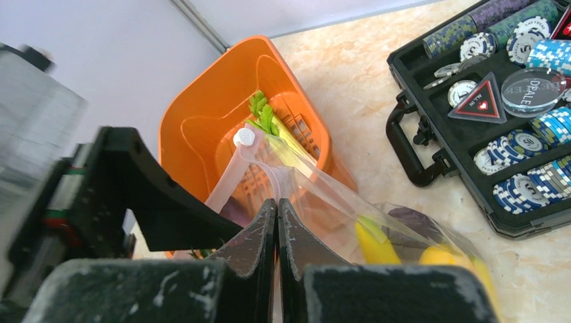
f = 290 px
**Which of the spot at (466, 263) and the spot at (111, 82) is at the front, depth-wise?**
the spot at (466, 263)

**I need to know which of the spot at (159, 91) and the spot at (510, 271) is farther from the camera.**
the spot at (159, 91)

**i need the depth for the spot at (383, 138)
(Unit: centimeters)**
49 cm

